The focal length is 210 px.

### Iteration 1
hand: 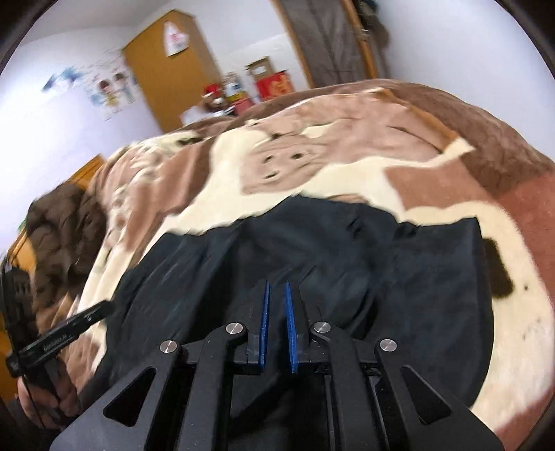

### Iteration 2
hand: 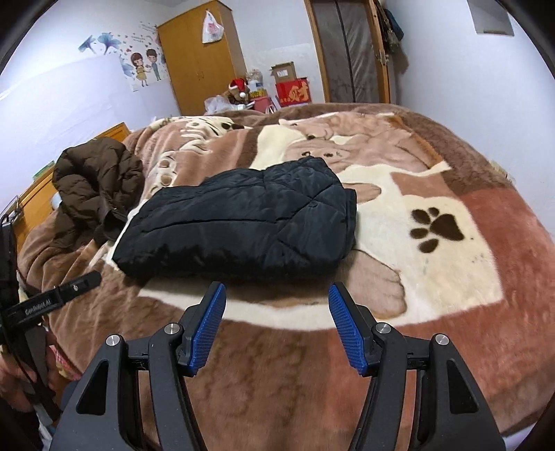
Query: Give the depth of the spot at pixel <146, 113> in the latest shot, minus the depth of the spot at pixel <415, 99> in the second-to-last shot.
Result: 116.2 centimeters
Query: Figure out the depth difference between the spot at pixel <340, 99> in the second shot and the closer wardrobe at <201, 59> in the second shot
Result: Roughly 84.1 centimeters
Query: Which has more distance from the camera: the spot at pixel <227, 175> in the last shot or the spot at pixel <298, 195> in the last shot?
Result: The spot at pixel <227, 175> in the last shot
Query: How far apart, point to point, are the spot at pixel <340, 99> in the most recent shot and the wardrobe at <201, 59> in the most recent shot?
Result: Roughly 194.2 centimeters
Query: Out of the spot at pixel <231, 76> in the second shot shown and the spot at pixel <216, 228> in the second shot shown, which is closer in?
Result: The spot at pixel <216, 228> in the second shot shown
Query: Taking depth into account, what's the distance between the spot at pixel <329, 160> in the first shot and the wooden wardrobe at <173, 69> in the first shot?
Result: Roughly 227.8 centimeters
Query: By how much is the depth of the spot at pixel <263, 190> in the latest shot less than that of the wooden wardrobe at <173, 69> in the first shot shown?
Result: 120.3 centimeters
